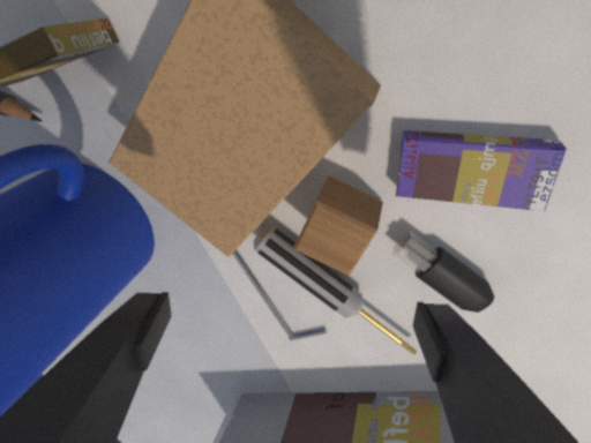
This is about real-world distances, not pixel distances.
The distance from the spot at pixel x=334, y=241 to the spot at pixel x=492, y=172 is 65 millimeters.
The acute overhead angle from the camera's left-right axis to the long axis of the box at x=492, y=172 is 1°.
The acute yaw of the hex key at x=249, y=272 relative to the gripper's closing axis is 58°.
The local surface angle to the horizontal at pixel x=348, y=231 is 0°.
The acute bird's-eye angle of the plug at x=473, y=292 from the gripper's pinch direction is 31°.
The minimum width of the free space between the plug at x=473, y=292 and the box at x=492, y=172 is 20 millimeters.
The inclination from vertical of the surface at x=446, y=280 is 88°.
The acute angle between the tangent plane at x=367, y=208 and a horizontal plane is 90°.
